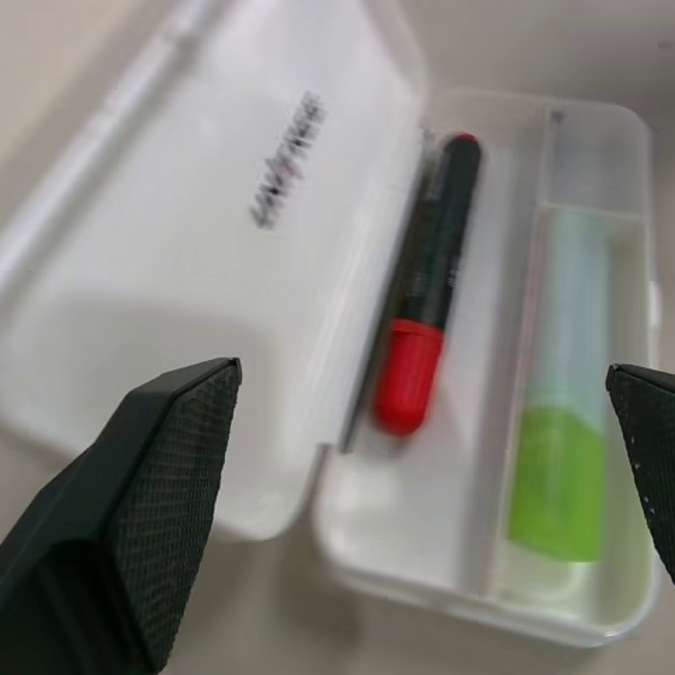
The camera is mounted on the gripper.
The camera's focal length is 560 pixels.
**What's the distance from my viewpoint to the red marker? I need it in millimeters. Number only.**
173

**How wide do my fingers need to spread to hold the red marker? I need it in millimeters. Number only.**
17

